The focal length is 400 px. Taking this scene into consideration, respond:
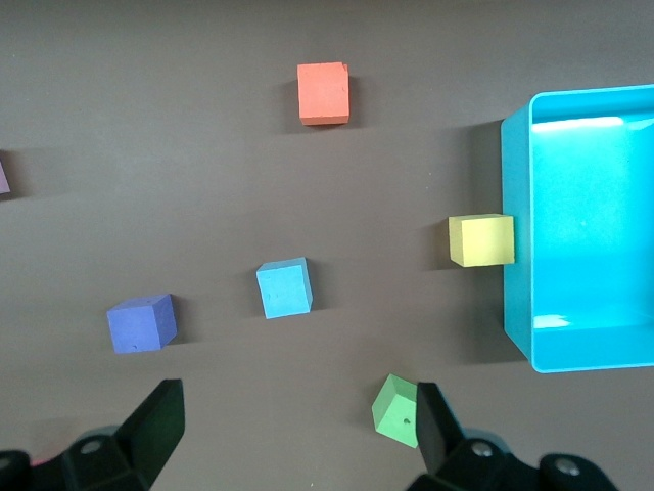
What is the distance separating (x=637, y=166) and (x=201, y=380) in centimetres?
67.7

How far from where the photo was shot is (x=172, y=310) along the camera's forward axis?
560mm

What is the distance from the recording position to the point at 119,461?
10.1 centimetres

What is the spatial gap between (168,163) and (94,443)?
19.17 inches

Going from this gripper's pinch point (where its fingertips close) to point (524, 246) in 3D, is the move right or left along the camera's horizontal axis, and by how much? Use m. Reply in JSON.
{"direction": "right", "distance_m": 0.243}

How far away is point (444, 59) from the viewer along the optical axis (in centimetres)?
51.1

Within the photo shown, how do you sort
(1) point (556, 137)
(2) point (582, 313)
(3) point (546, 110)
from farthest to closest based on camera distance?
(2) point (582, 313)
(1) point (556, 137)
(3) point (546, 110)

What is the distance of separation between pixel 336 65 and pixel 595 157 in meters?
0.37

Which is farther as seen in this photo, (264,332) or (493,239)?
(264,332)

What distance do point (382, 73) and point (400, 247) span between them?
9.10 inches

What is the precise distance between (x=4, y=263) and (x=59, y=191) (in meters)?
0.14

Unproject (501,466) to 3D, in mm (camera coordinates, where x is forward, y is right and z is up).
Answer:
(98, 43, -55)

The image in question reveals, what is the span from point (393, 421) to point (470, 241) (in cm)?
25.6

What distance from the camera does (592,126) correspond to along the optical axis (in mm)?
520

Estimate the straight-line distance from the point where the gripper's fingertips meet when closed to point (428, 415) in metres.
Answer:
0.06

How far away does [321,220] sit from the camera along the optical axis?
54.4 centimetres

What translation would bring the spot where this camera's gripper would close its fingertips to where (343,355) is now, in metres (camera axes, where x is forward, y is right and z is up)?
(0.409, 0.031, -0.097)

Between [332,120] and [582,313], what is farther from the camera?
[582,313]

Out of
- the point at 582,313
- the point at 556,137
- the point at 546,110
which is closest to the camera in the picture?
the point at 546,110

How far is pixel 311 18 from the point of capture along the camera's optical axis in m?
0.51

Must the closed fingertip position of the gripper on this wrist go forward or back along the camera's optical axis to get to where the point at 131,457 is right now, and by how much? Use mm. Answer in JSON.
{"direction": "back", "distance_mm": 52}

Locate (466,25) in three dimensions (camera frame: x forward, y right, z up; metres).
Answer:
(0.505, 0.176, 0.286)

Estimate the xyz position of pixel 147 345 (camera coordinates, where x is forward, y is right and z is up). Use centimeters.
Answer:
(51.2, -23.7, -12.8)

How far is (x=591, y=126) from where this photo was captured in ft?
1.71

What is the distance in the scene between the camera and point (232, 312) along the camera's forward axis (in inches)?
22.29

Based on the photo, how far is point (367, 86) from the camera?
0.52 m

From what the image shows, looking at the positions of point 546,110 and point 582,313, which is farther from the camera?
point 582,313
